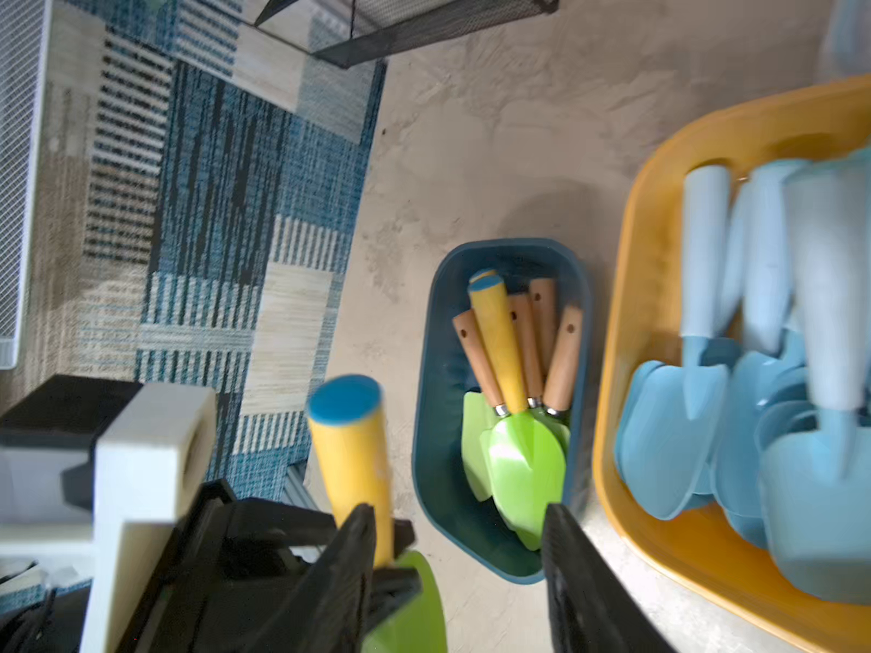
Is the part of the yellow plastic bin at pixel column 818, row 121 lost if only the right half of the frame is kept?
No.
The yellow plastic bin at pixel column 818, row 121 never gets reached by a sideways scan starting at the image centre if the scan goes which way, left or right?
Left.
